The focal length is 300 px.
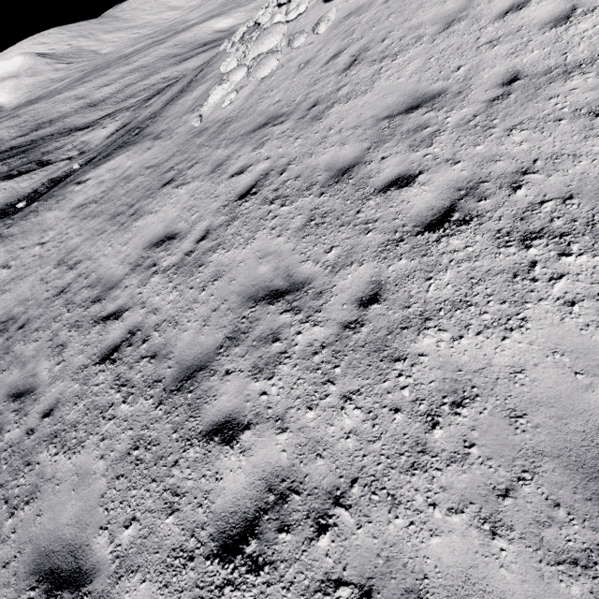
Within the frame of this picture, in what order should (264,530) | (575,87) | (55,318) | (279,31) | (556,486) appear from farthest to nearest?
1. (279,31)
2. (55,318)
3. (575,87)
4. (264,530)
5. (556,486)

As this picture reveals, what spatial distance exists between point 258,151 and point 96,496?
7.16 meters

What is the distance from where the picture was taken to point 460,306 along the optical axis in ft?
10.2

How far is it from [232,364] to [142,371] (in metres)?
1.80

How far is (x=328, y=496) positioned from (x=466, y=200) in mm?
3690

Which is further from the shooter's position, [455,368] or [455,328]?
[455,328]

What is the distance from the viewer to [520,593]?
194cm

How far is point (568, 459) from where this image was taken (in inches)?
86.0

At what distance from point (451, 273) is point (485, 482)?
200cm

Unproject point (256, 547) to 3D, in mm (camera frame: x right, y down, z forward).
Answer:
(-389, 2269, 2734)

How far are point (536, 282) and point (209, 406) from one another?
392cm

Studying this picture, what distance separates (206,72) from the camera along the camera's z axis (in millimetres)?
16094

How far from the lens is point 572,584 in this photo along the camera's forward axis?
1876 mm

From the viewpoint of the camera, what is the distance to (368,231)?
13.9ft

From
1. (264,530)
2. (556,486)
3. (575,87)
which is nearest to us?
(556,486)

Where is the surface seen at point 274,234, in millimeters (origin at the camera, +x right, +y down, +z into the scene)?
(-432, -1133, 5219)

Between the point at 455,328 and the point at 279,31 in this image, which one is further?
the point at 279,31

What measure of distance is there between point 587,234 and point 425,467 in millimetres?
2741

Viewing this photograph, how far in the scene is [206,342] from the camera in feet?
15.0

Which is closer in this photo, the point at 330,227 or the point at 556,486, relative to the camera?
the point at 556,486

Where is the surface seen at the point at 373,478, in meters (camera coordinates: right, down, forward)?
(0.66, 1.58, 2.64)

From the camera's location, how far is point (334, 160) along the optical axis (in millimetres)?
5562

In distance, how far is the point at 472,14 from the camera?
583 cm
